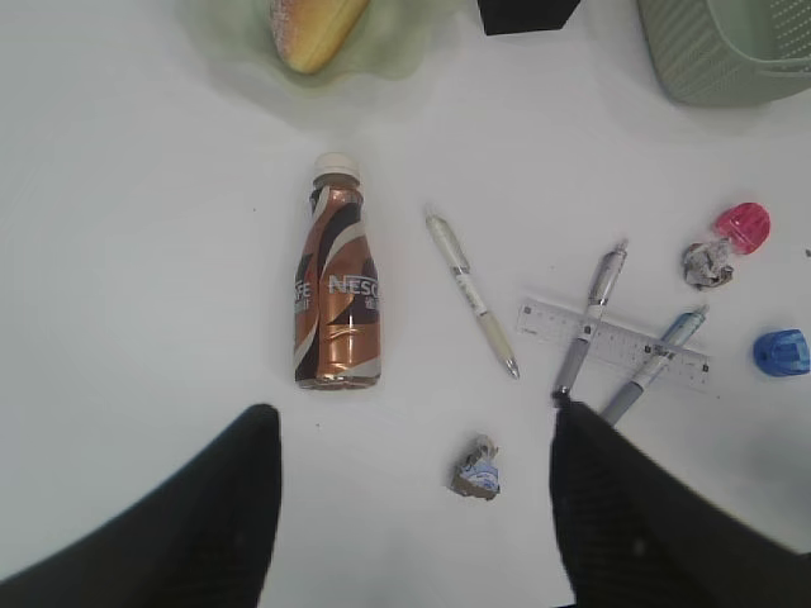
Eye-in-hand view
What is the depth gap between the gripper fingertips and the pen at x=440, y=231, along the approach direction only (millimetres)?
Along the gripper's pointing direction, the pen at x=440, y=231 lies ahead of the fingertips by 355 mm.
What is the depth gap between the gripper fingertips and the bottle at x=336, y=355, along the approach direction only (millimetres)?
Along the gripper's pointing direction, the bottle at x=336, y=355 lies ahead of the fingertips by 247 mm.
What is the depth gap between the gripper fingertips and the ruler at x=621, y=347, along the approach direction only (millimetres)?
Along the gripper's pointing direction, the ruler at x=621, y=347 lies ahead of the fingertips by 337 mm.
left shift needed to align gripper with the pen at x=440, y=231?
no
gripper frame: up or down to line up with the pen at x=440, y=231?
For pointing at the pen at x=440, y=231, the required vertical shift in the gripper frame is down.
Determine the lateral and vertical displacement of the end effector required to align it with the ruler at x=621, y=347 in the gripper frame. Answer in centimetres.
The alignment correction needed for the ruler at x=621, y=347 in the gripper's frame is 16.2 cm to the right and 14.8 cm down.
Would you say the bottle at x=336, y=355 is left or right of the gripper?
To reach the bottle at x=336, y=355, the hand has to go left.
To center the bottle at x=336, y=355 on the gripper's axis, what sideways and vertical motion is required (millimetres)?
Aligning the claw with the bottle at x=336, y=355 in the tool frame takes 48 mm to the left and 109 mm down.
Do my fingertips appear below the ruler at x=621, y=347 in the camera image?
Yes.
